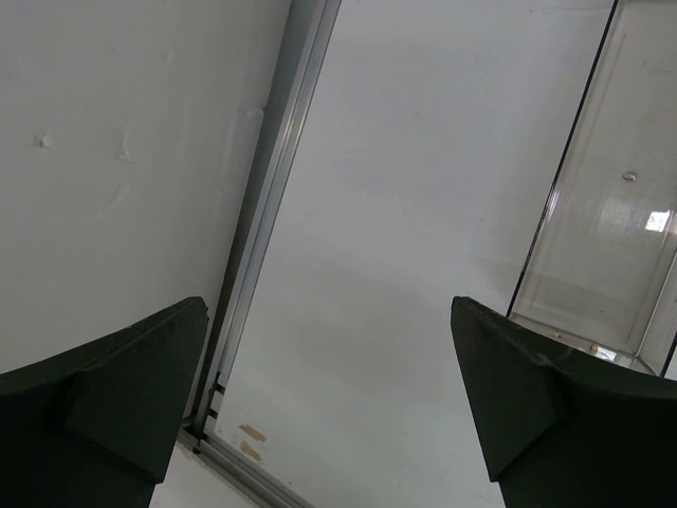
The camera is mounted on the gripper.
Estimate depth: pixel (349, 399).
I'd estimate 0.349 m.
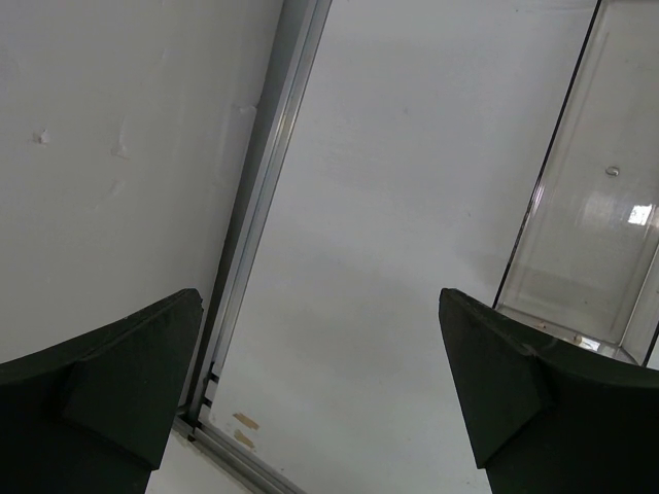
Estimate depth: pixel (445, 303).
I'd estimate 0.143 m.
